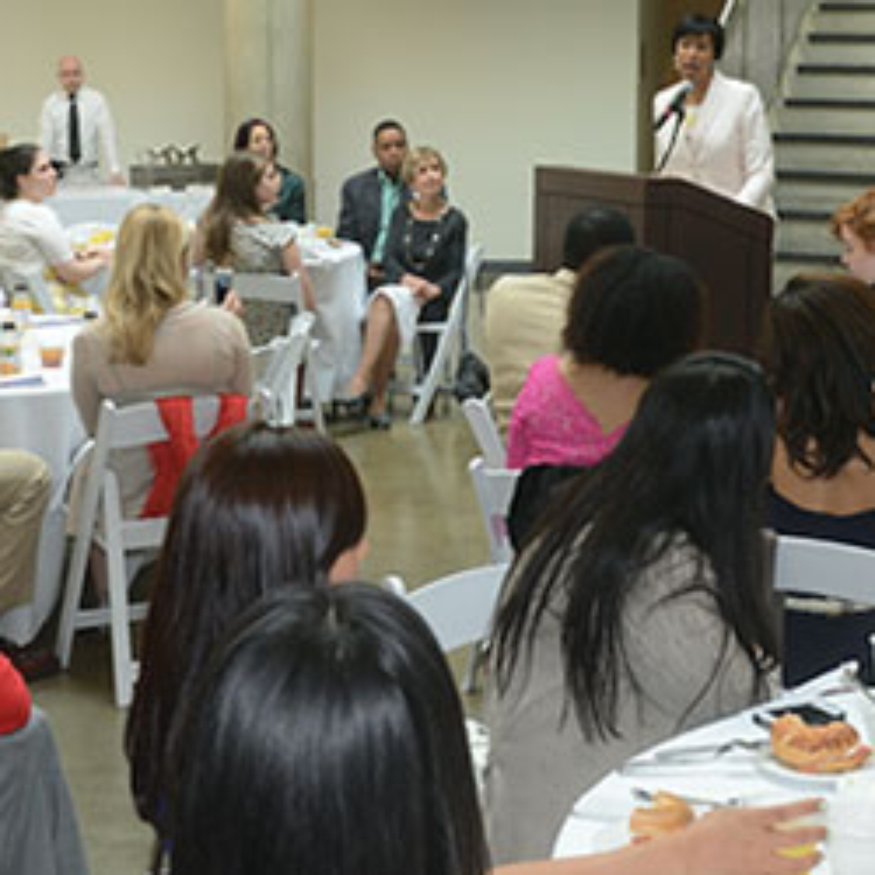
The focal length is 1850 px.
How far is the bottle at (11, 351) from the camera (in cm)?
585.2
